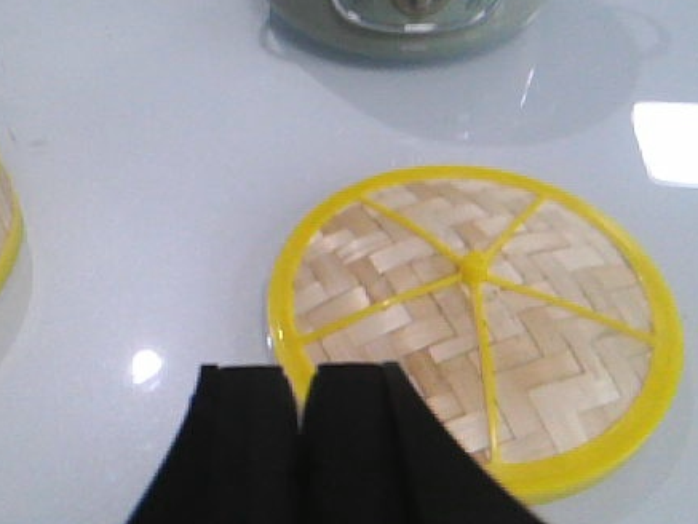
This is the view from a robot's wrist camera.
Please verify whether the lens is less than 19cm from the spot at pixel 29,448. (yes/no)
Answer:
no
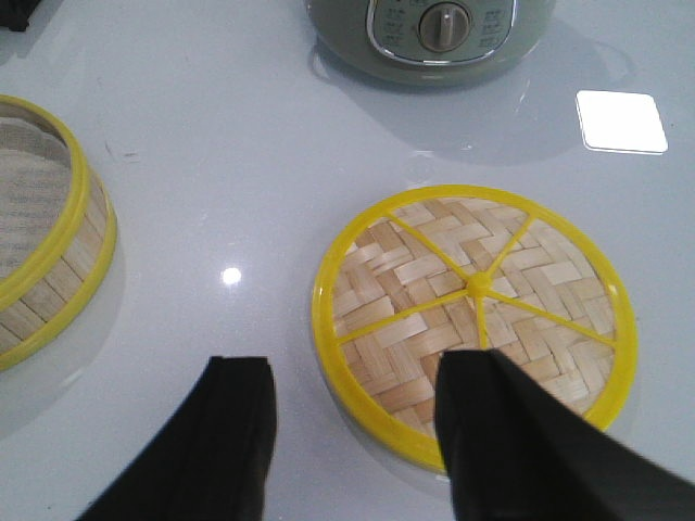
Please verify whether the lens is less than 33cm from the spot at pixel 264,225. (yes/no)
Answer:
no
